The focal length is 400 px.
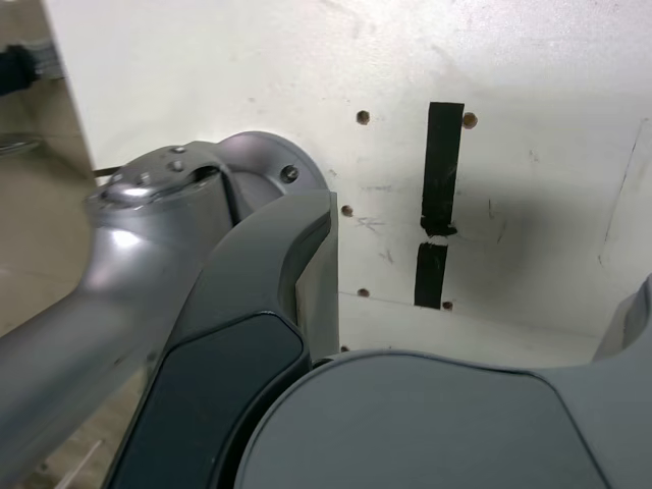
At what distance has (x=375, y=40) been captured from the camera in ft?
0.736

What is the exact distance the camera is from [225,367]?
0.067 meters

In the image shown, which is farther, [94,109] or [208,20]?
[94,109]

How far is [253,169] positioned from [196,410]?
0.754 feet

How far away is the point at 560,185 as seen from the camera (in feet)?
0.759

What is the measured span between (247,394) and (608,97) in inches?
9.27

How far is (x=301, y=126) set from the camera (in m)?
0.264

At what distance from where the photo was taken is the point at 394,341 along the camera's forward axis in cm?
32.7

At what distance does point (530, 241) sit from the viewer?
25.3cm

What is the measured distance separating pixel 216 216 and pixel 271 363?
17.5 cm

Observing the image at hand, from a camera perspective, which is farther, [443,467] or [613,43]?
[613,43]

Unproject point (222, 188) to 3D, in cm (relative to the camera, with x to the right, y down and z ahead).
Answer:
(-5.8, -3.3, 23.1)

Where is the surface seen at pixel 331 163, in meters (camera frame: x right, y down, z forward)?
(0.006, -0.055, 0.270)

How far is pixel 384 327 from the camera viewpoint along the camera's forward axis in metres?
0.323

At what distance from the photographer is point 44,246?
4.988 feet

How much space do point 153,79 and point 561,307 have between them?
0.326 metres

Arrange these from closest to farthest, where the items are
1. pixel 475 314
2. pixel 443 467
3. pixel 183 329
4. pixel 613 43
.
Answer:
pixel 443 467 → pixel 183 329 → pixel 613 43 → pixel 475 314

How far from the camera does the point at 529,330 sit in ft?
0.932

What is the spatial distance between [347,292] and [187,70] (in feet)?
0.654

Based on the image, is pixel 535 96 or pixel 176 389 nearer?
pixel 176 389

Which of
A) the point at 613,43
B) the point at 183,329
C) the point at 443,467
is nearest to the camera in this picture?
the point at 443,467

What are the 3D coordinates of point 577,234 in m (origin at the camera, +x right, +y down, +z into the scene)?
(0.156, -0.006, 0.242)
